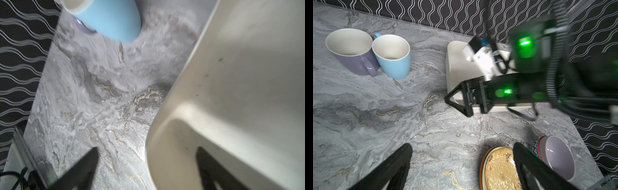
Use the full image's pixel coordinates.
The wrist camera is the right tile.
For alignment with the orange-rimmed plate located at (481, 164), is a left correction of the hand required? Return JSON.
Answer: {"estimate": false}
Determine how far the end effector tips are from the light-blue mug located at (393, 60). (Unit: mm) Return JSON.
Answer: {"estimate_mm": 263}
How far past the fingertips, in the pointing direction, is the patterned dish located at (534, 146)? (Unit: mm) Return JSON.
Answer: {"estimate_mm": 177}
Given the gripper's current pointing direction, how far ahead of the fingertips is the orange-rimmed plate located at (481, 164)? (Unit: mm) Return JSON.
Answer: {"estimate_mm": 114}
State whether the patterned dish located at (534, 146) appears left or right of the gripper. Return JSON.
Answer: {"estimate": "right"}
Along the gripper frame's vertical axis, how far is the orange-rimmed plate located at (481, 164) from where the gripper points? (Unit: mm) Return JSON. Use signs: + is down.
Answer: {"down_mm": 219}
